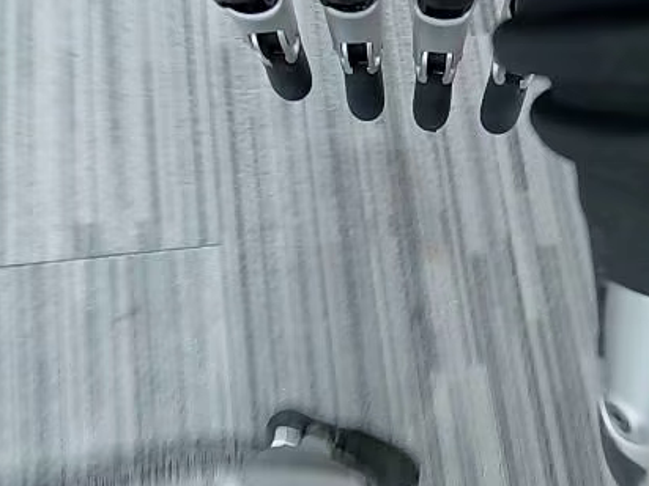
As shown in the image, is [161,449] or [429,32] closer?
[429,32]

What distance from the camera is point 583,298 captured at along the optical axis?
1.968 feet

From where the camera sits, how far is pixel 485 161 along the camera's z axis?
2.066 ft

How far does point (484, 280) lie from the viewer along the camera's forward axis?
0.606 meters

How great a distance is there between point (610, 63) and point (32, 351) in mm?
680

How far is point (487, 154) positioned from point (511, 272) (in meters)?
0.159

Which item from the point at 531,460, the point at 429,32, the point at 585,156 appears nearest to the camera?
the point at 585,156

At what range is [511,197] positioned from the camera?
2.037ft

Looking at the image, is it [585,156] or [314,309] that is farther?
[314,309]

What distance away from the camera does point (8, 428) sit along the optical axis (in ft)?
1.971

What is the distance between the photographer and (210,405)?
595mm

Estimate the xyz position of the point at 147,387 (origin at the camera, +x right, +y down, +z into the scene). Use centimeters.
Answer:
(-19.9, 16.5, 60.1)

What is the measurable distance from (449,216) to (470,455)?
29.4cm

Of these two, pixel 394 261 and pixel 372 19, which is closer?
pixel 372 19

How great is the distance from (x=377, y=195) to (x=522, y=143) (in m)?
0.208

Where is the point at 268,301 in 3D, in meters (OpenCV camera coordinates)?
(-0.067, 0.070, 0.611)

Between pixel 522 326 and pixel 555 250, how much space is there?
10.9 centimetres

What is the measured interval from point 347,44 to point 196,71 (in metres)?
0.549

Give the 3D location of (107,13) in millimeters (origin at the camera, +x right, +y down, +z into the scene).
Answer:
(-271, -292, 673)

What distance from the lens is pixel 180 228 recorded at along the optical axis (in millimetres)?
627

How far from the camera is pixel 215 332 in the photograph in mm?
607

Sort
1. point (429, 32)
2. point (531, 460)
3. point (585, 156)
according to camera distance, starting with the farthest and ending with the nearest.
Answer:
point (531, 460) → point (429, 32) → point (585, 156)

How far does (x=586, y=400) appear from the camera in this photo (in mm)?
583
